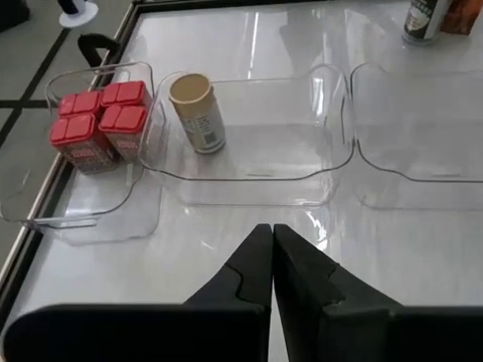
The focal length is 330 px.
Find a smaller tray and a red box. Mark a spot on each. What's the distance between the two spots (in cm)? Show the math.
Smaller tray: at (105, 194), depth ≈ 50.2 cm
Red box: at (123, 122), depth ≈ 45.6 cm
Offset across the image ≈ 11.3 cm
Depth offset = 50.2 − 45.6 = 4.6 cm
Distance = √(offset across the image² + depth offset²) = √(11.3² + 4.6²) = 12.2 cm
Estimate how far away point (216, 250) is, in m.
0.43
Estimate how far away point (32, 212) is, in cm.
48.4
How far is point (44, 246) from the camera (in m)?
0.47
